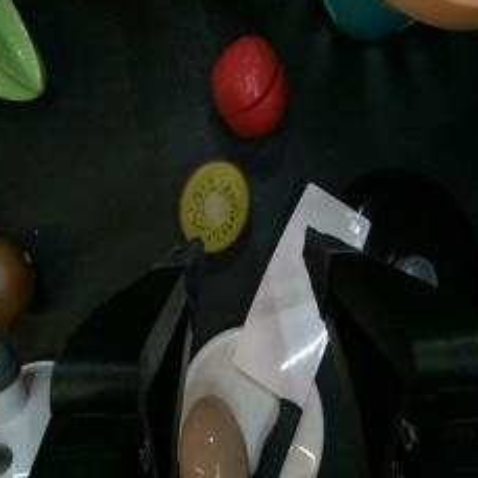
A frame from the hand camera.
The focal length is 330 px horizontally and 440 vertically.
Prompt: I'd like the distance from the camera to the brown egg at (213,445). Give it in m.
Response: about 0.213 metres

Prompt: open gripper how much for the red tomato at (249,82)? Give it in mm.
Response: about 57 millimetres

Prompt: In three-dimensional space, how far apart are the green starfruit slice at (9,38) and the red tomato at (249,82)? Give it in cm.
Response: about 19.0 centimetres

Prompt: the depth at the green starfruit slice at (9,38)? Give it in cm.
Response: about 25.3 centimetres

